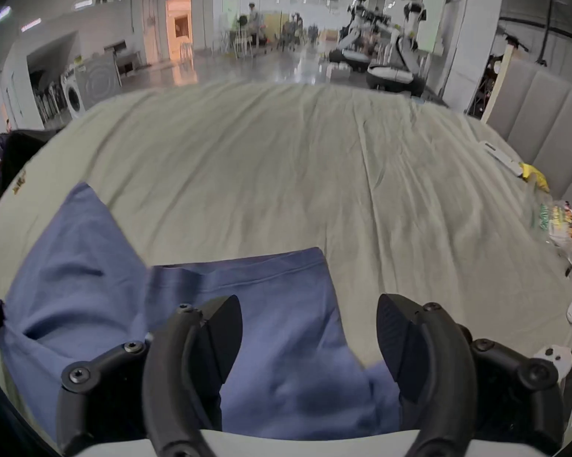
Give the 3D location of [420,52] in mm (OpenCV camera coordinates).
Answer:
(1995, -2685, 1946)

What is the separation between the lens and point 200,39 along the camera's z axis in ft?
14.104

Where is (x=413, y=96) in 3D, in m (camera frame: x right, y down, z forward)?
(1.473, -1.540, 1.797)

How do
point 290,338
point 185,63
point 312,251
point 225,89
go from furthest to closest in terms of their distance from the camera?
point 185,63
point 225,89
point 312,251
point 290,338

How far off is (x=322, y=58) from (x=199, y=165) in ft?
16.272

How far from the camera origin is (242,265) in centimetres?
20.5

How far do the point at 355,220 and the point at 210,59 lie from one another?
19.846ft

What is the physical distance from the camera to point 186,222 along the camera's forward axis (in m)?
0.237

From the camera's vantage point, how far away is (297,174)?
0.289 m

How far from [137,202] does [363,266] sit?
30.9cm

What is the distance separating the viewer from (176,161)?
31.5cm

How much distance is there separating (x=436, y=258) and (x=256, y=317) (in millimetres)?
205

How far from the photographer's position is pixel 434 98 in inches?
83.10

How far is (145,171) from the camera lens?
0.301 metres

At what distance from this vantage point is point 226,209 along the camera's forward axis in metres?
0.249

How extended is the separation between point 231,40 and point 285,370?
23.434 ft

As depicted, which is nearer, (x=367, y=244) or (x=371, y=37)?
(x=367, y=244)

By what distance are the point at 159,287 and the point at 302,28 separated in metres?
6.816

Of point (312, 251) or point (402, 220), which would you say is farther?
point (402, 220)

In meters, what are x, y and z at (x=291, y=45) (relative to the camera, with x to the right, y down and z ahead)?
(-0.010, -5.133, 4.396)

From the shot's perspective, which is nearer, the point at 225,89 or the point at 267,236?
the point at 267,236

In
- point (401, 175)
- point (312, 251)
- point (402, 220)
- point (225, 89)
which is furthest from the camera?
point (225, 89)

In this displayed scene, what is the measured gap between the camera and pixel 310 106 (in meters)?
0.456
